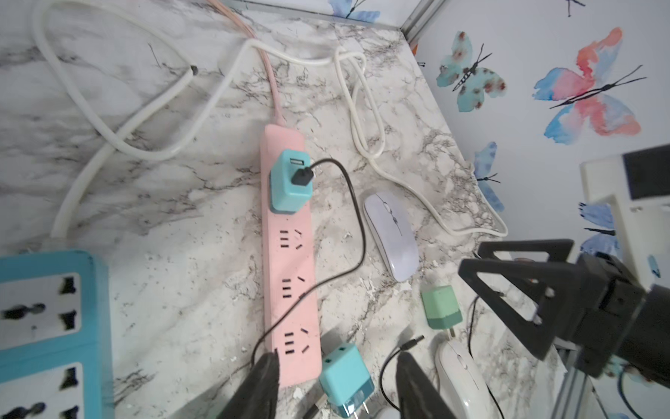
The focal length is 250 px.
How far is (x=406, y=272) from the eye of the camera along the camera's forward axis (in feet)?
1.050

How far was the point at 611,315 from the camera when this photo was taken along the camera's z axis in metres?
0.154

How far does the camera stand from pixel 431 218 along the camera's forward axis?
15.97 inches

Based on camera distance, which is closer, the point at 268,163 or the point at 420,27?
the point at 268,163

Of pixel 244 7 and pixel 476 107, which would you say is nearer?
pixel 244 7

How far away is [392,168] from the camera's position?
393 millimetres

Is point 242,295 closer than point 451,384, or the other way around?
point 242,295

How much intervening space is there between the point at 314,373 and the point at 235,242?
0.131 m

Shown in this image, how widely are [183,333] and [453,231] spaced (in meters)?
0.393

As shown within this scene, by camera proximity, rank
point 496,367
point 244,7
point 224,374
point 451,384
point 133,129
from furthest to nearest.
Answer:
point 496,367
point 244,7
point 451,384
point 133,129
point 224,374

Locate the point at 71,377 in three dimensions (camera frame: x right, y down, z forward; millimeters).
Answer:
(-151, 90, 139)

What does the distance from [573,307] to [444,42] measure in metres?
0.569

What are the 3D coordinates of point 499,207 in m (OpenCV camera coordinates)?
(0.363, -0.003, 0.560)

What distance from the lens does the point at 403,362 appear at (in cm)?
8.5

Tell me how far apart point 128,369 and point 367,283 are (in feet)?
0.749

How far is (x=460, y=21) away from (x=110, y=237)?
66.3cm

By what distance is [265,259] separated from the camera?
0.229 m

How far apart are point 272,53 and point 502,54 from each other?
17.22 inches

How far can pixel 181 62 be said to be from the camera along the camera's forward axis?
266mm

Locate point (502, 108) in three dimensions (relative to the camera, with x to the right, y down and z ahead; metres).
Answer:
(0.334, -0.187, 0.510)

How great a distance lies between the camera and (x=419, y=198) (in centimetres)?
40.2

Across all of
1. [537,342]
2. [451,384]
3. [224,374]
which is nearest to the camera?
[537,342]

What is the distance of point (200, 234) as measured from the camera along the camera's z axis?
224 millimetres
